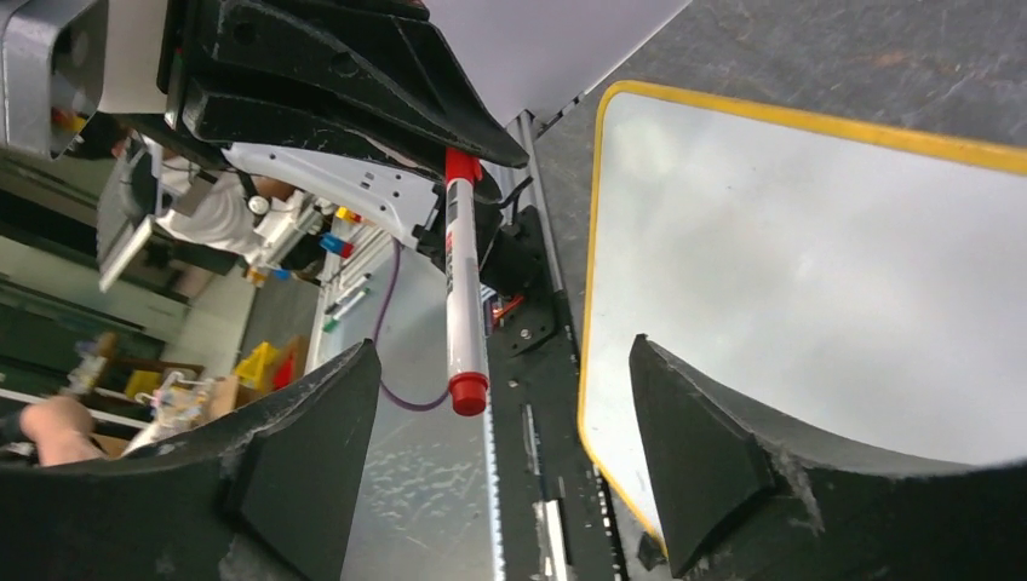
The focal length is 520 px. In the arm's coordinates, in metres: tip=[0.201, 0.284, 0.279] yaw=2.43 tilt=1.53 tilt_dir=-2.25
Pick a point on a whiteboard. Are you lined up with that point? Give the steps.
Whiteboard: pixel (807, 253)
Where the gripper would land if lowered vertically: (505, 351)
Gap right in the picture ≈ 0.070 m
Gap up in the picture ≈ 0.052 m
Picture right, in the arm's axes = (cos(yaw), sin(yaw)) = (cos(2.43), sin(2.43)) = (-0.757, 0.653)
Picture up, in the arm's axes = (-sin(yaw), cos(yaw)) = (-0.653, -0.757)
Move = gap right × picture right + gap up × picture up = 0.070 × (-0.757, 0.653) + 0.052 × (-0.653, -0.757) = (-0.087, 0.006) m
Target = tip + move = (0.201, 0.284) + (-0.087, 0.006) = (0.114, 0.290) m
Distance to move = √((-0.087)² + 0.006²) = 0.087 m
Lined up (within 0.02 m)? 0.087 ≥ 0.02, so no
